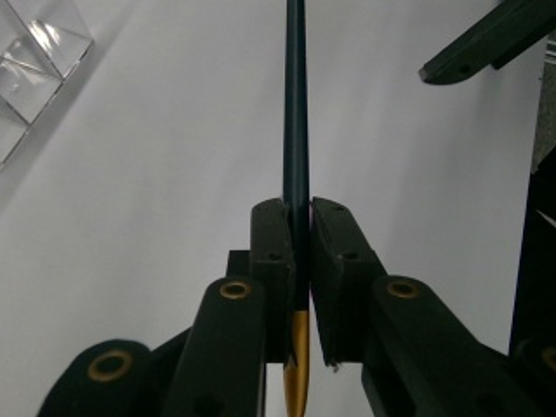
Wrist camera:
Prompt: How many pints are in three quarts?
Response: Six pints

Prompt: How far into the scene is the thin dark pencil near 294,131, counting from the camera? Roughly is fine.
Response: ~9 cm.

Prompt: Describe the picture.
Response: A black gripper holds a thin dark stick with a gold section upright in the view over a white surface, with a clear plastic container at the upper left.

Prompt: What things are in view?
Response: Black gripper, dark stick, clear container, white surface

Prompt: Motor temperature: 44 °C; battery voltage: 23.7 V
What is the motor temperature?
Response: The motor temperature is 44 °C.

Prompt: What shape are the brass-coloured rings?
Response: Round

